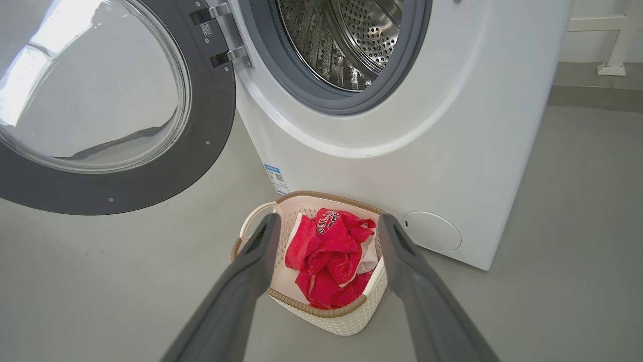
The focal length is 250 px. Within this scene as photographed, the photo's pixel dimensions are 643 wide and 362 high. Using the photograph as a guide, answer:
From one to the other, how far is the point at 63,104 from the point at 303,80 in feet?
1.272

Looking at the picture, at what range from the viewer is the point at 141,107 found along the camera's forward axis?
16.53 inches

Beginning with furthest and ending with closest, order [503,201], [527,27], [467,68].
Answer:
[503,201] → [467,68] → [527,27]

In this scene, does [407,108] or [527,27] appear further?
[407,108]

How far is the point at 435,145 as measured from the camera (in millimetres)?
336

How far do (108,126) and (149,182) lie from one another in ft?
0.366

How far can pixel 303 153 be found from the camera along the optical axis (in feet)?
1.754

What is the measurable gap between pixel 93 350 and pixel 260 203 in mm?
527

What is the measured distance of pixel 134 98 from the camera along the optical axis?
1.349 ft

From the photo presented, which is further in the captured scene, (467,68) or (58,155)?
(58,155)

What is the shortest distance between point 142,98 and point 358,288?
503 millimetres

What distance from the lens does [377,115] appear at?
0.386 m

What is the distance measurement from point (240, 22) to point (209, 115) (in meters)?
0.175

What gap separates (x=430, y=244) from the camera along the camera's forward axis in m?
0.476

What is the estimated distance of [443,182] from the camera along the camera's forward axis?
36.6 cm

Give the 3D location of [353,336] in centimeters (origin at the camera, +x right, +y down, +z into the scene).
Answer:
(5.5, 23.3, 43.0)

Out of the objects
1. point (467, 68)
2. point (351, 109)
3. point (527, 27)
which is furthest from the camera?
point (351, 109)

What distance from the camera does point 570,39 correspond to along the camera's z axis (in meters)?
0.805

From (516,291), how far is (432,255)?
14.7 centimetres

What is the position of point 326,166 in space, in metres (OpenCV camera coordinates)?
(0.009, -0.076, 0.516)

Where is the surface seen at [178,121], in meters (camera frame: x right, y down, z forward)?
(-0.262, -0.148, 0.445)

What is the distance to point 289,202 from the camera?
552mm

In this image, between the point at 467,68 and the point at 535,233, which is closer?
the point at 467,68
